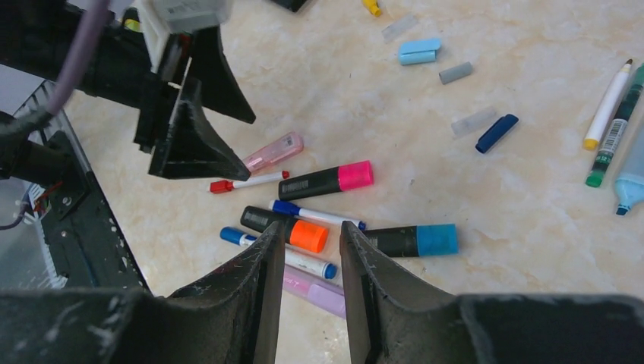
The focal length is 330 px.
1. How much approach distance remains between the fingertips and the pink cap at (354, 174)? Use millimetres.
139 mm
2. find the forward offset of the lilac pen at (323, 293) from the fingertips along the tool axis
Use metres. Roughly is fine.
0.04 m
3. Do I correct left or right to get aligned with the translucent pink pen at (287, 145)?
Left
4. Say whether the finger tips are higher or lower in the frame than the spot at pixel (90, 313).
Higher
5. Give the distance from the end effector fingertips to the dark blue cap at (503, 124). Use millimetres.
233 mm
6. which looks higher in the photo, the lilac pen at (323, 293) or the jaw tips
The jaw tips
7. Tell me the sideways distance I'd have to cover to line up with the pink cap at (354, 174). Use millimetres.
36 mm to the right
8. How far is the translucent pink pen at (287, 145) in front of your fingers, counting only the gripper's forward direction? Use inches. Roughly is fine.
8 in
